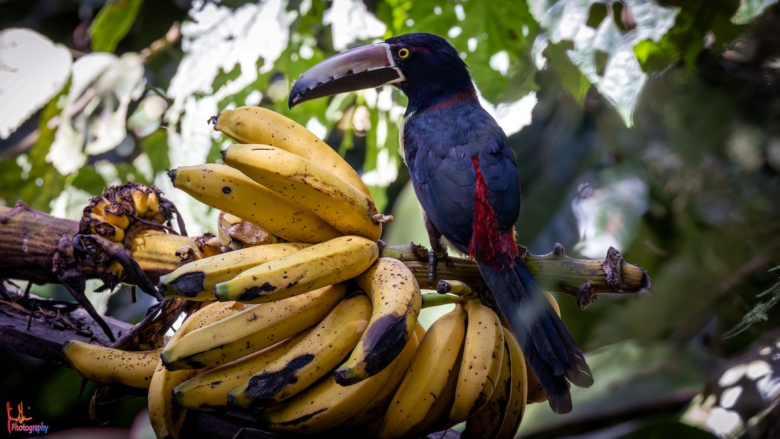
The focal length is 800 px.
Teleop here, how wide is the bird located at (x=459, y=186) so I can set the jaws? 11.3 cm
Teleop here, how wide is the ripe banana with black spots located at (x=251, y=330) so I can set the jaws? 3.4 cm
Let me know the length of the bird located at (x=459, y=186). 42.8 cm
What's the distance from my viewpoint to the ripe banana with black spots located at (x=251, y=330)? 64.7 cm
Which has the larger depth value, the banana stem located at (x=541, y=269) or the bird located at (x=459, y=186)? The bird
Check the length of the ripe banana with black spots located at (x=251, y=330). 15.8 cm
